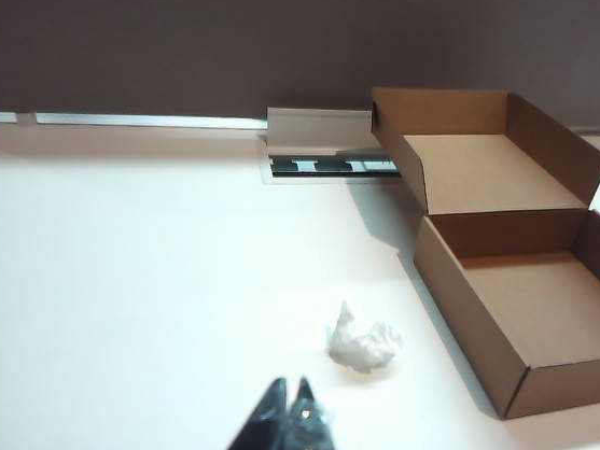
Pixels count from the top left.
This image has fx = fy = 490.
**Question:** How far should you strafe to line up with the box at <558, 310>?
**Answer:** In the left-right direction, the box at <558, 310> is displaced from the claw by 220 millimeters right.

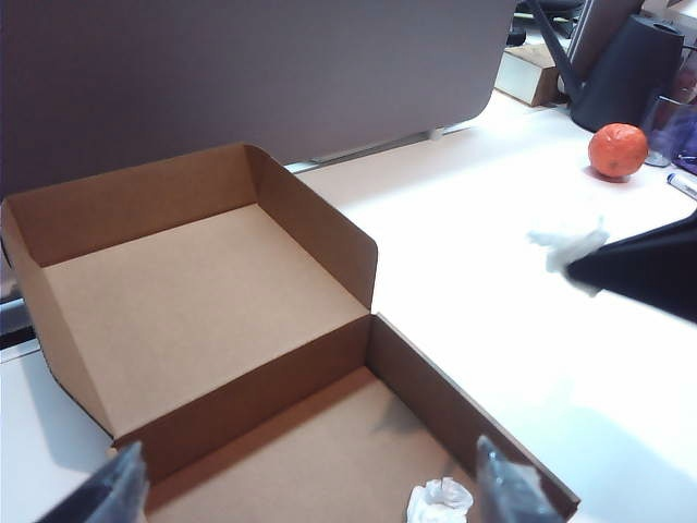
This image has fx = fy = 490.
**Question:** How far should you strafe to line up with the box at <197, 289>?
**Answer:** In the left-right direction, the box at <197, 289> is displaced from the claw by 118 millimeters left.

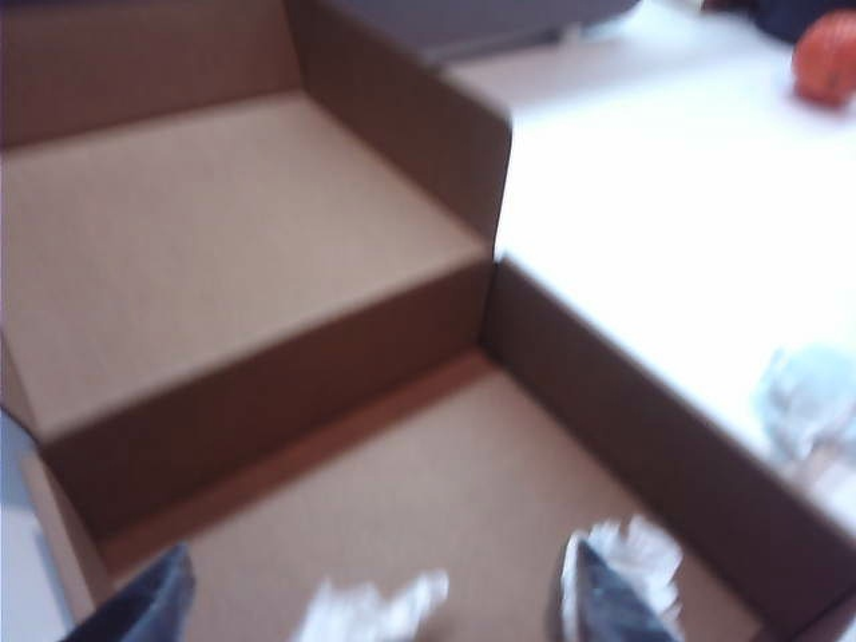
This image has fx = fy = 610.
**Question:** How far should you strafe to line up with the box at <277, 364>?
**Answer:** In the left-right direction, the box at <277, 364> is displaced from the claw by 55 millimeters left.

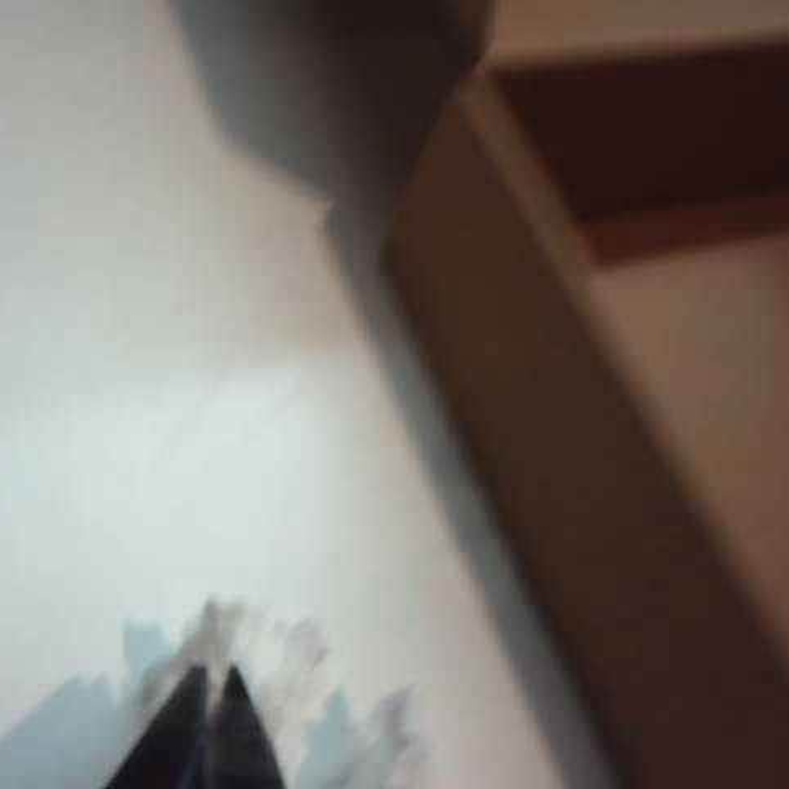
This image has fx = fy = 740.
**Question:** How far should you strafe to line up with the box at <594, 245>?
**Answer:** In the left-right direction, the box at <594, 245> is displaced from the claw by 105 millimeters right.

